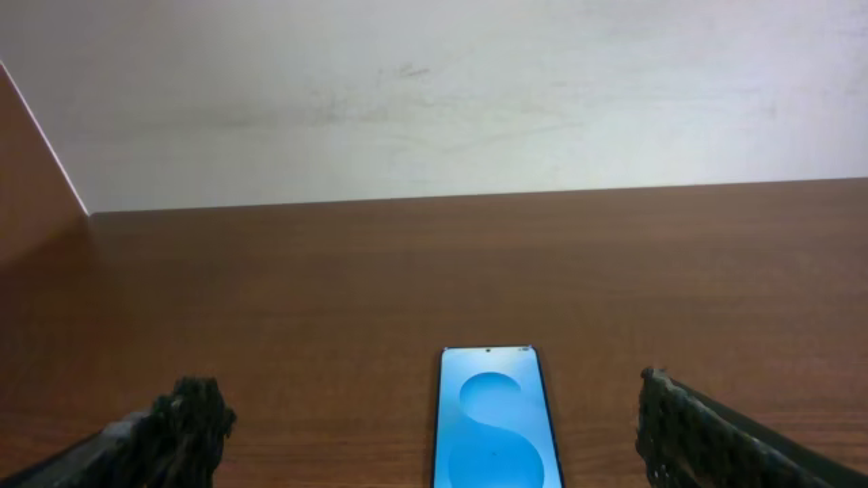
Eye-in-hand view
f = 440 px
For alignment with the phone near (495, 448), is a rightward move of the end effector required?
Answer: Yes.
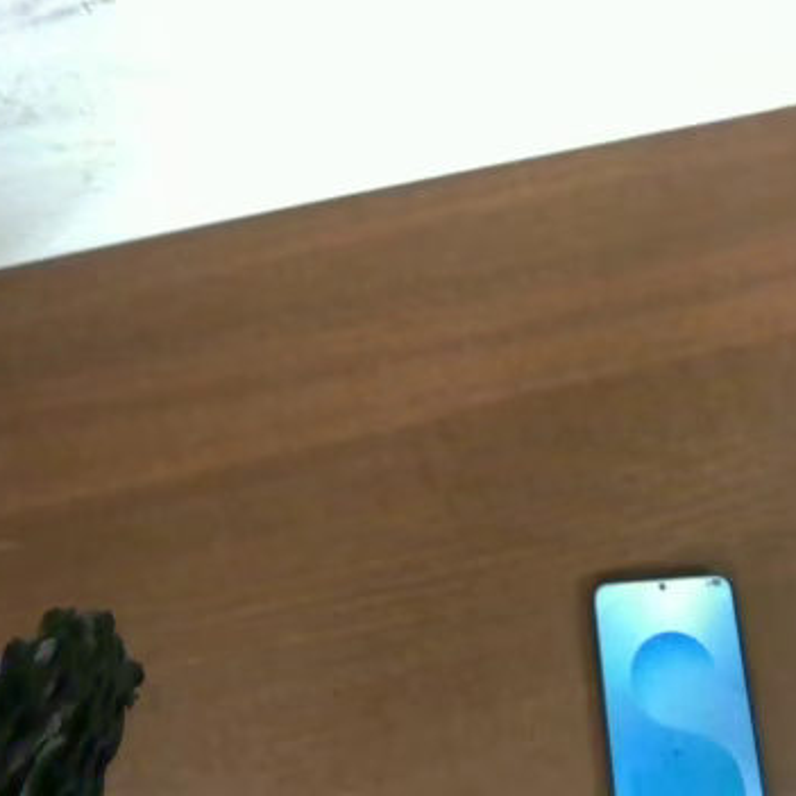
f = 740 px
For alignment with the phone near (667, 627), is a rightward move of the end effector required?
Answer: Yes.
